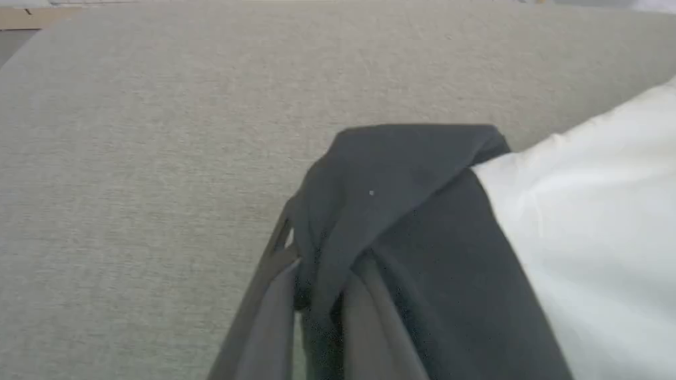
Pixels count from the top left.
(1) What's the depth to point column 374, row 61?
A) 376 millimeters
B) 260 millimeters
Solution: B)
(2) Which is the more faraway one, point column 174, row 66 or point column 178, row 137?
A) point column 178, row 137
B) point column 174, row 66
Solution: B)
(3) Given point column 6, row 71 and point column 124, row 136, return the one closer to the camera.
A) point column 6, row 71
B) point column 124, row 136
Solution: B)
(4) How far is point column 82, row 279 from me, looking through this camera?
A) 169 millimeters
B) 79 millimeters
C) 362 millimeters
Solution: A)
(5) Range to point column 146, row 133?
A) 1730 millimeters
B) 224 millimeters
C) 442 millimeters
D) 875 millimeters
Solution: B)
